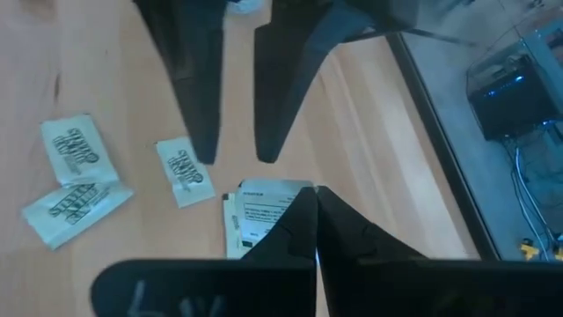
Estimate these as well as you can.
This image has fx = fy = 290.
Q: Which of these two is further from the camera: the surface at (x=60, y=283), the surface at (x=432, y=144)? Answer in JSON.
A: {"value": "surface at (x=432, y=144)"}
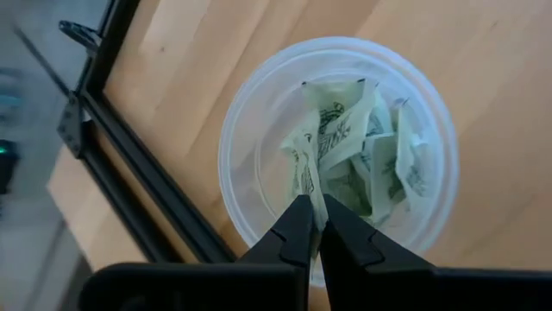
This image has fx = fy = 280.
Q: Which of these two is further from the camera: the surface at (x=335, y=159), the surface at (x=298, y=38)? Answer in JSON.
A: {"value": "surface at (x=298, y=38)"}
